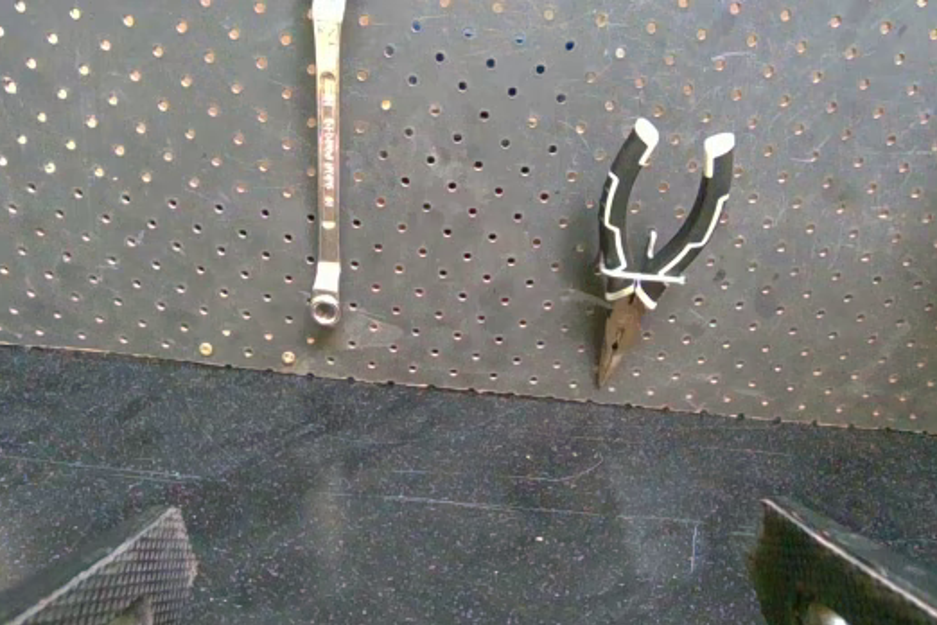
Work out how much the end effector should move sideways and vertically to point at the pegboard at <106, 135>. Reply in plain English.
Needs 0.205 metres to the left and 0.026 metres up to point at the pegboard at <106, 135>.
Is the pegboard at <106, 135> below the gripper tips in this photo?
No.
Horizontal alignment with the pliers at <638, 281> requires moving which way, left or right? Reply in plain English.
I'm going with right.
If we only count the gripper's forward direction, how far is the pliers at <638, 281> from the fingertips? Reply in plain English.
0.226 metres along the approach axis.
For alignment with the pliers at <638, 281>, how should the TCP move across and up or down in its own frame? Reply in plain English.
In gripper coordinates, pointing the fingers straight at the pliers at <638, 281> calls for a shift of 0.083 metres to the right and 0.044 metres down.
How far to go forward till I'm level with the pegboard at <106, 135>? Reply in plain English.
0.241 metres.
